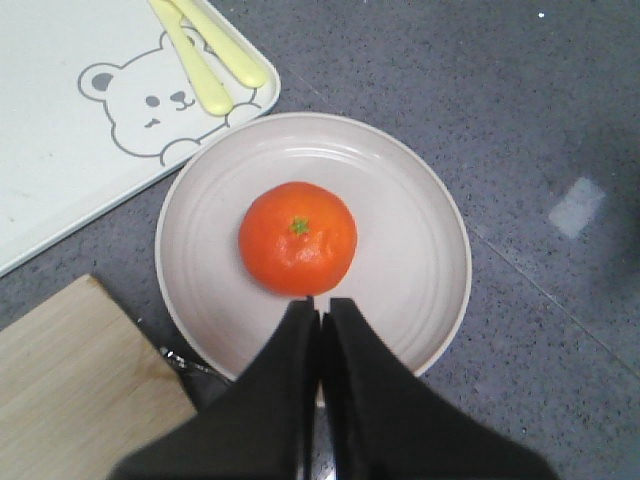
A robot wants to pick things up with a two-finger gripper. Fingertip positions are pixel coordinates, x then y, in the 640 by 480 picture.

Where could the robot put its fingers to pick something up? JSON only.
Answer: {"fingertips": [[226, 220], [364, 268]]}

